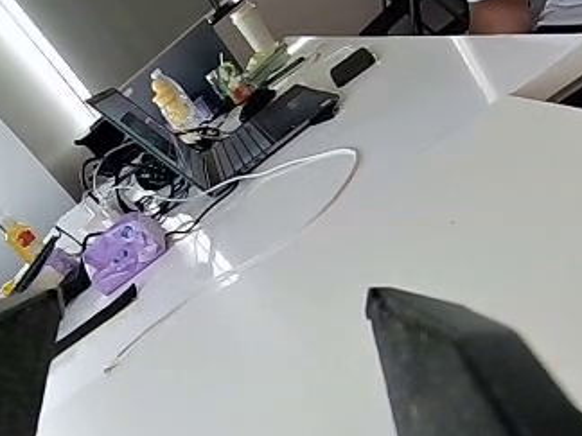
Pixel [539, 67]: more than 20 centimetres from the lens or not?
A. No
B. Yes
B
